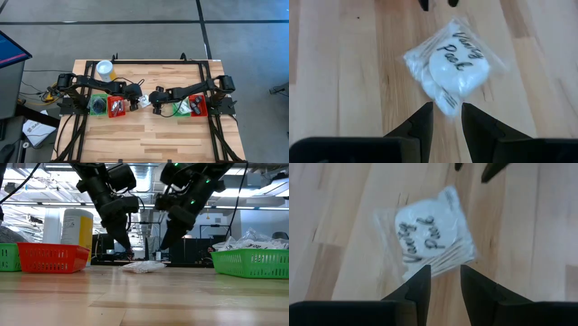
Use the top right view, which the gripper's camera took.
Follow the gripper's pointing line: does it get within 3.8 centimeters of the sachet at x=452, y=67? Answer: yep
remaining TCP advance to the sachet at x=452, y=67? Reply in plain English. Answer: Ignoring sideways offset, the sachet at x=452, y=67 is ahead of the fingertips along the gripper's axis by 51 millimeters.
